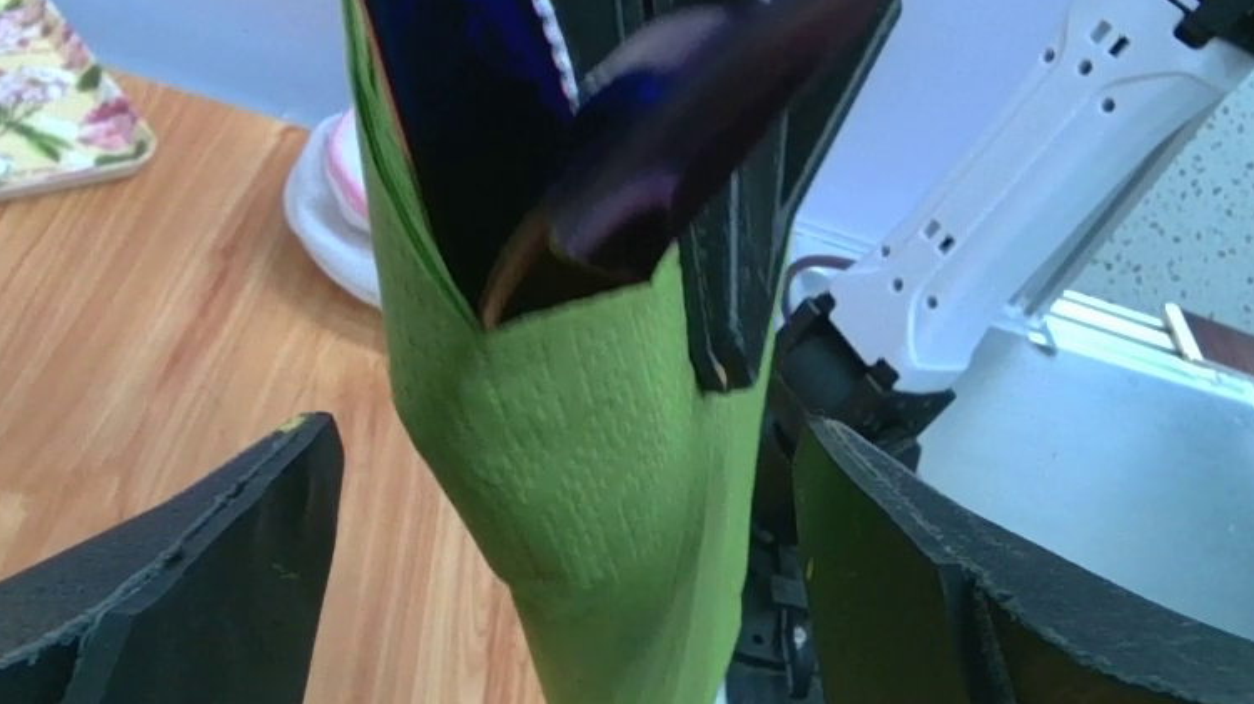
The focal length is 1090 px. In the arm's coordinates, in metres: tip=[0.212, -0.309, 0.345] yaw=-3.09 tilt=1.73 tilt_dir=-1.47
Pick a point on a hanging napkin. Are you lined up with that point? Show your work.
Hanging napkin: at (591, 479)
Where the gripper would land if it went straight down: (565, 451)
Gap right in the picture ≈ -0.003 m
Gap up in the picture ≈ -0.023 m
Picture right, in the arm's axes = (cos(yaw), sin(yaw)) = (cos(-3.09), sin(-3.09)) = (-0.999, -0.052)
Picture up, in the arm's axes = (-sin(yaw), cos(yaw)) = (0.052, -0.999)
Move = gap right · picture right + gap up · picture up = -0.003 · (-0.999, -0.052) + (-0.023) · (0.052, -0.999) = (0.002, 0.023) m
New position = tip + move = (0.212, -0.309) + (0.002, 0.023) = (0.214, -0.286) m
Distance to move = √(0.002² + 0.023²) = 0.023 m
Lined up (within 0.02 m)? 0.023 ≥ 0.02, so no
